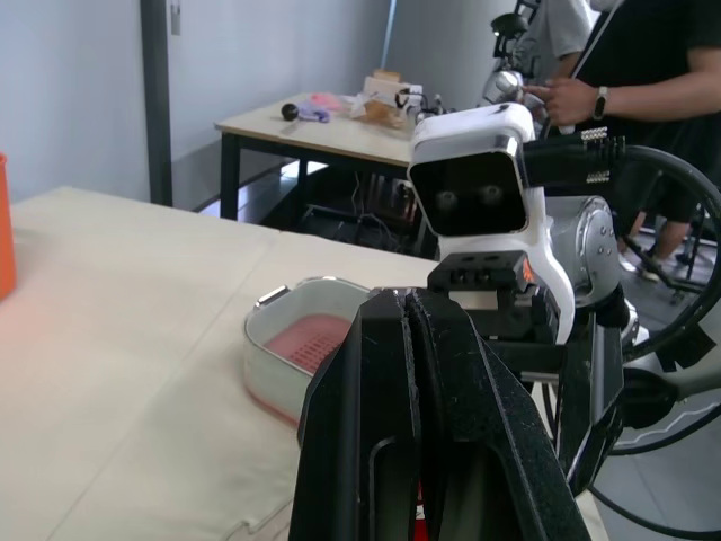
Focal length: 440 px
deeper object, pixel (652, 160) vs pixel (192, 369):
pixel (192, 369)
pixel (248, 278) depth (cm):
59
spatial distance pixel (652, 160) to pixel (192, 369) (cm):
40
